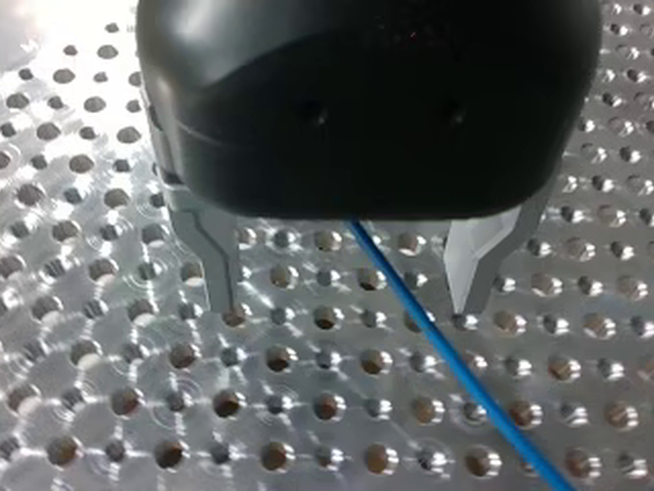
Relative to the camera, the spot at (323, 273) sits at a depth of 20.0 centimetres.
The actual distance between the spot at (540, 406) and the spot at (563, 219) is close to 6.9 centimetres.
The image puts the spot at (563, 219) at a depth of 21.9 centimetres.
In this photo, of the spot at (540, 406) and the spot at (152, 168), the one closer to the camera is the spot at (540, 406).
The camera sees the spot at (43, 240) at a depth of 19.8 centimetres.
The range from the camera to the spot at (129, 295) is 19.0 centimetres.
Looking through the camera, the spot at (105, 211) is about 20.5 centimetres away.
